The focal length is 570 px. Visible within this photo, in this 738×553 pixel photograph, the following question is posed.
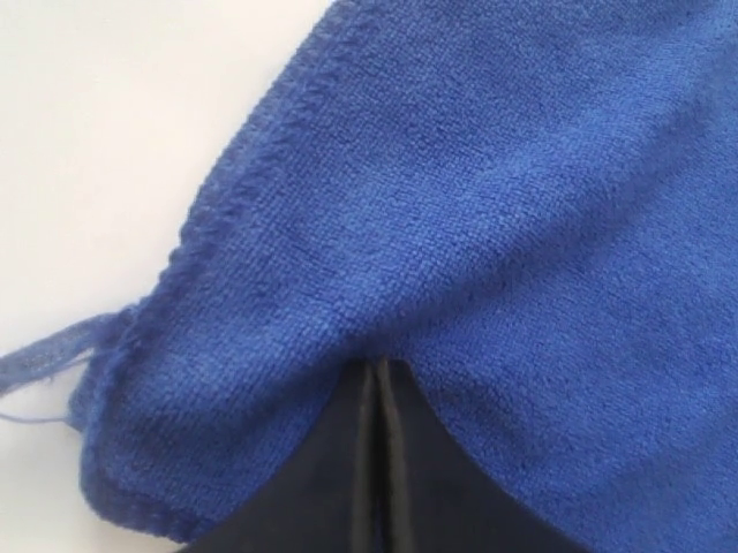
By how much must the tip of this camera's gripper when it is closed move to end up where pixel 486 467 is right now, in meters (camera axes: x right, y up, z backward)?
(0.024, -0.015, -0.003)

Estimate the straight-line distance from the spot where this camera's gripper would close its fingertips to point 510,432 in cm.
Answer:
3.0

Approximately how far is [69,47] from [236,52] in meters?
0.036

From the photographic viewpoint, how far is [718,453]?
140 millimetres

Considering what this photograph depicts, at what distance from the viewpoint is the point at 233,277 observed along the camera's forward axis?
112mm

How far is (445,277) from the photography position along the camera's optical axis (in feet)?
0.382

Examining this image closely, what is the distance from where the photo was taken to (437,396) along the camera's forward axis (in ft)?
0.392

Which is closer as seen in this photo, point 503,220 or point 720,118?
point 503,220

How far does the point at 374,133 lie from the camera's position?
0.401 feet

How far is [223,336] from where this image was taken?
0.110 meters

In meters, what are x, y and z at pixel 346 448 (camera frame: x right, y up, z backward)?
(-0.003, -0.028, -0.082)

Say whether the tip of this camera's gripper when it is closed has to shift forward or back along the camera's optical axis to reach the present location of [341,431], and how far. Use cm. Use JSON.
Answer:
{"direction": "back", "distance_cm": 3.3}

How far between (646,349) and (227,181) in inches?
4.06

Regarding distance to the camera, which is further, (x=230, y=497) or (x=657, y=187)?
(x=657, y=187)

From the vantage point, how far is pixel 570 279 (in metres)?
0.131

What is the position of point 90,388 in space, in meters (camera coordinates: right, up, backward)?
(-0.053, -0.026, -0.109)

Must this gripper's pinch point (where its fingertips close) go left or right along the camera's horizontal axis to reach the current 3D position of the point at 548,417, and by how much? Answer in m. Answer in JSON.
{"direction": "right", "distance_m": 0.038}

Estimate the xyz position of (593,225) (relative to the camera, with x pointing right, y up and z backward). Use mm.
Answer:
(51, 6, -130)

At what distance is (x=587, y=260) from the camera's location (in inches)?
5.21

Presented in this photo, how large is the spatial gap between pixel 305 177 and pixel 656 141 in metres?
0.082

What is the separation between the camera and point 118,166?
12.5 cm

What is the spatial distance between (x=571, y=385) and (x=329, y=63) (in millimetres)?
88

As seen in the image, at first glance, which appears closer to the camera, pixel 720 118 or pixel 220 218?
pixel 220 218

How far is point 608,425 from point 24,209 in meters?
0.135

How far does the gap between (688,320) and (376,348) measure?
3.12 inches
